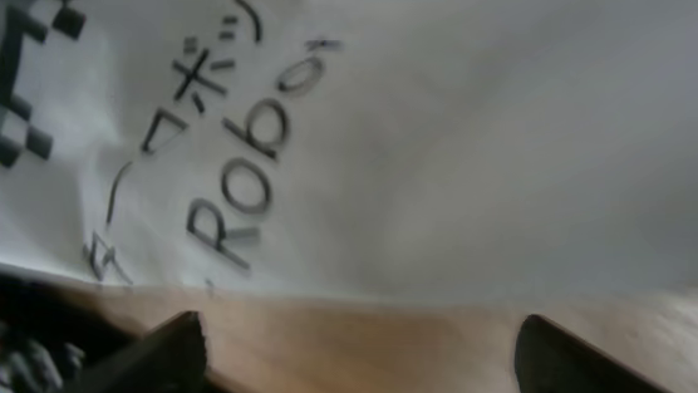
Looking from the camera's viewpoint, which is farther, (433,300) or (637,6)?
(433,300)

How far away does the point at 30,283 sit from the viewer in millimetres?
297

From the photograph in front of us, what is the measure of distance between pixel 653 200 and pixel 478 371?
88mm

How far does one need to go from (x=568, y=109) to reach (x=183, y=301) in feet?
0.671

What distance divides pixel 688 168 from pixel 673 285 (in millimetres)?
34

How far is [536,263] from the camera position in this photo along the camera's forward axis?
115mm

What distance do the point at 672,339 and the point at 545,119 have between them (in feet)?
0.243

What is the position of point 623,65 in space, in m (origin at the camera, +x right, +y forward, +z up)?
(0.059, 0.084, 0.028)

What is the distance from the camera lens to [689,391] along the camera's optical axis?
0.384ft

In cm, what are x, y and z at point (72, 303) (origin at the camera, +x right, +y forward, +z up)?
(-19.4, 29.1, -7.5)

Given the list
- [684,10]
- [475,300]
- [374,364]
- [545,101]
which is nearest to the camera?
[684,10]

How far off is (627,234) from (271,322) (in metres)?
0.149

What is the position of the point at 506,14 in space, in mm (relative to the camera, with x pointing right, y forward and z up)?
(35, 88, 40)

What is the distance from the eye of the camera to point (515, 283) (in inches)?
4.80

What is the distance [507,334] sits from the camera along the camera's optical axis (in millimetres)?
136

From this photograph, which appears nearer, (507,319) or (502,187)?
(502,187)

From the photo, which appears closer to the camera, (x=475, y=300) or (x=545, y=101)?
(x=545, y=101)

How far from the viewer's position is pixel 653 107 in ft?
0.280

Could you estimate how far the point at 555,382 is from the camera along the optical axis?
0.078 m

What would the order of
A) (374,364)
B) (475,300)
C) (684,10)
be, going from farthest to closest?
(374,364), (475,300), (684,10)

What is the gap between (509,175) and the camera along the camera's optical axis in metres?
0.108

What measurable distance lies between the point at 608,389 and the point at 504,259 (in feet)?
0.193

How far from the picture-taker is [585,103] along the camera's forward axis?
9.1 centimetres
